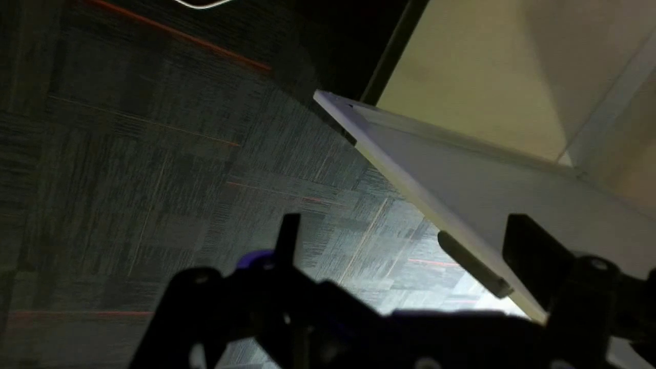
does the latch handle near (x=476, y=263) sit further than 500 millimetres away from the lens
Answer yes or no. No
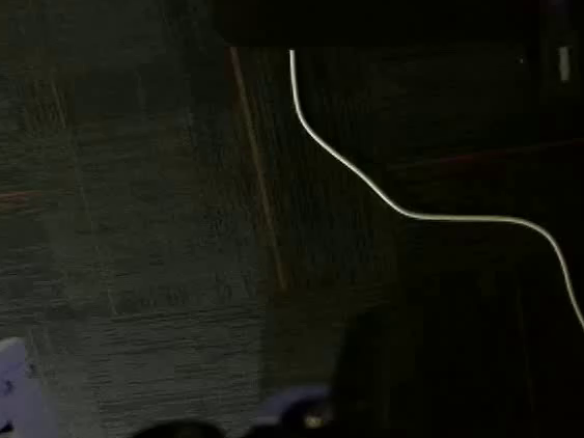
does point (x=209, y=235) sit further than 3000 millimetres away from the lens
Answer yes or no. No
